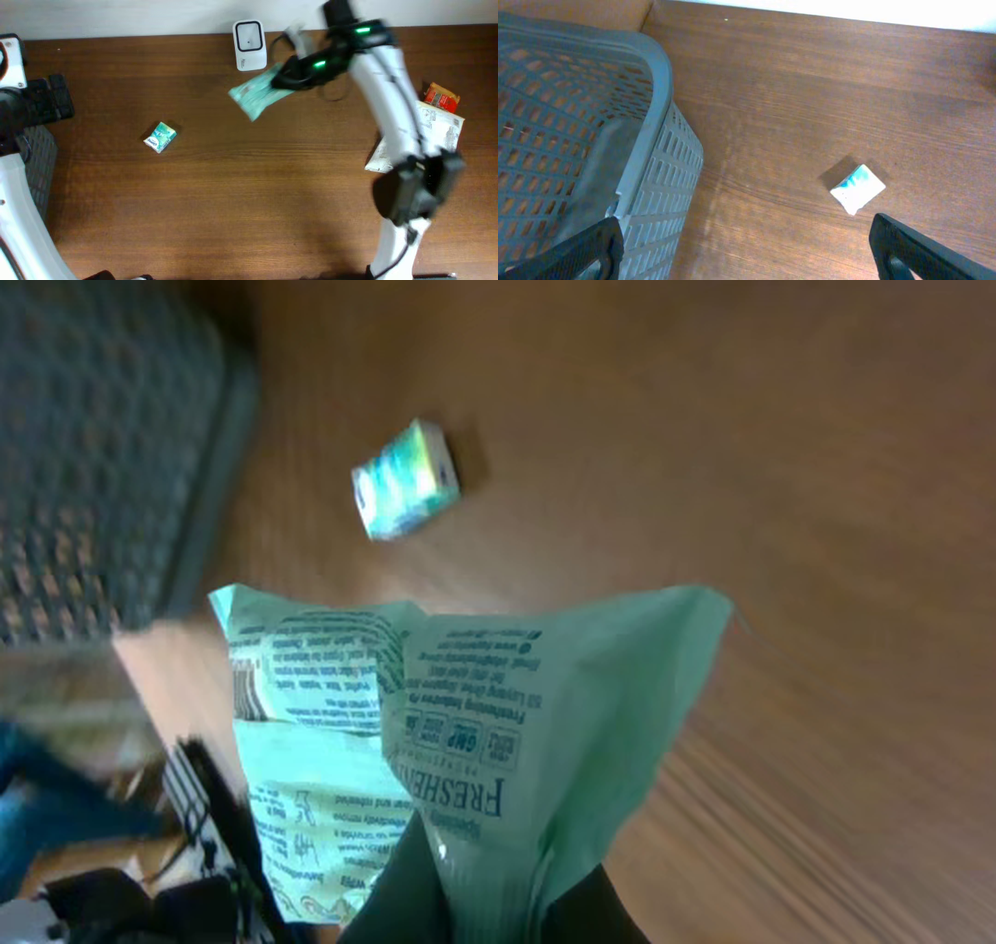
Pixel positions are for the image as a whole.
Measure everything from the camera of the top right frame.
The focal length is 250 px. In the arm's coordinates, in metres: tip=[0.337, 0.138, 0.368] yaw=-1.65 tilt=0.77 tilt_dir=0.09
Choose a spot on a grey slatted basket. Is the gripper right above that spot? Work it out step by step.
Grey slatted basket: pixel (647, 117)
Spot straight below the gripper: (778, 221)
Offset right in the picture ≈ -0.105 m
Offset up in the picture ≈ 0.090 m
Picture right, in the arm's axes = (cos(yaw), sin(yaw)) = (cos(-1.65), sin(-1.65)) = (-0.079, -0.997)
Picture up, in the arm's axes = (-sin(yaw), cos(yaw)) = (0.997, -0.079)
Move = offset right × picture right + offset up × picture up = -0.105 × (-0.079, -0.997) + 0.090 × (0.997, -0.079) = (0.098, 0.098) m
New position = tip + move = (0.337, 0.138) + (0.098, 0.098) = (0.435, 0.236) m
Length of the move = √(0.098² + 0.098²) = 0.139 m
Lined up (within 0.02 m)? 0.139 ≥ 0.02, so no
